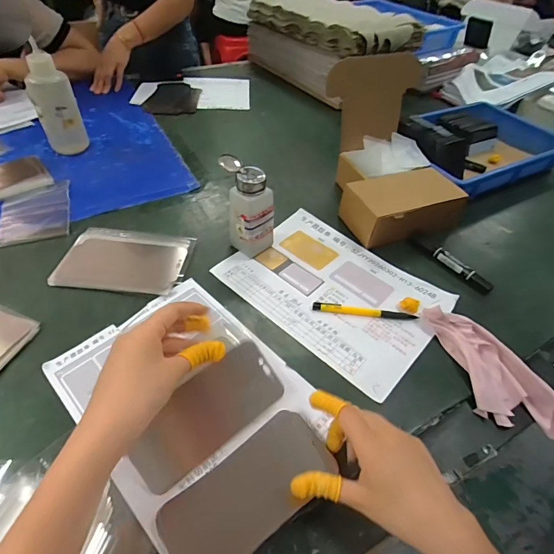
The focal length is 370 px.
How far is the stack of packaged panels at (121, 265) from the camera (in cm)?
54.4
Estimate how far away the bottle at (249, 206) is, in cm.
54.0
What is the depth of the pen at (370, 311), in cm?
50.3
